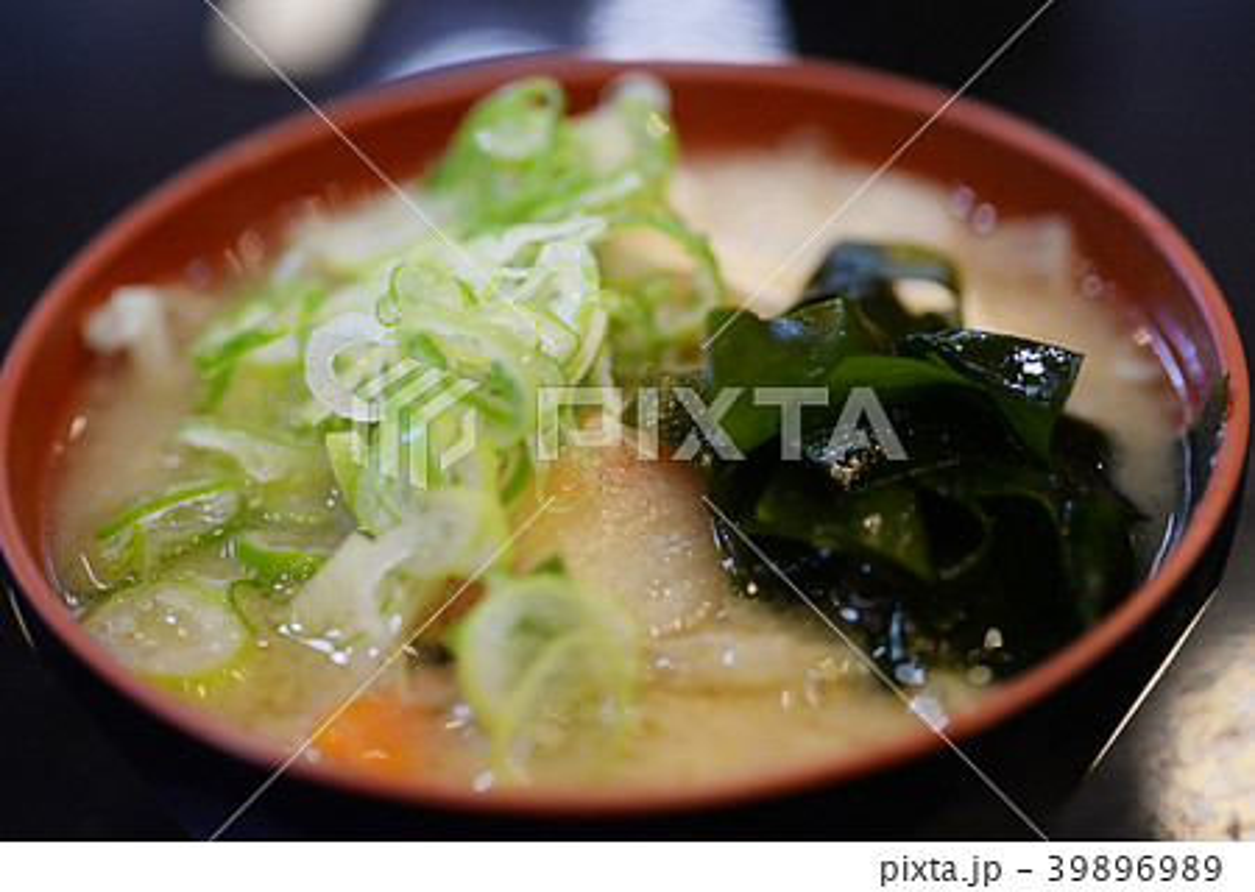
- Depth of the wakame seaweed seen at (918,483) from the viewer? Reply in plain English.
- Depth: 18.8 cm.
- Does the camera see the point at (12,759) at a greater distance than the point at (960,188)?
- Nope
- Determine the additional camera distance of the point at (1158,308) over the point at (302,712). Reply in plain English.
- It's 2.9 cm farther away.
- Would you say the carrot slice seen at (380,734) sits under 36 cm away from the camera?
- Yep
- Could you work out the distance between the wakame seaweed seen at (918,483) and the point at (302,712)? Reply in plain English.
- Roughly 6.1 cm in a straight line.
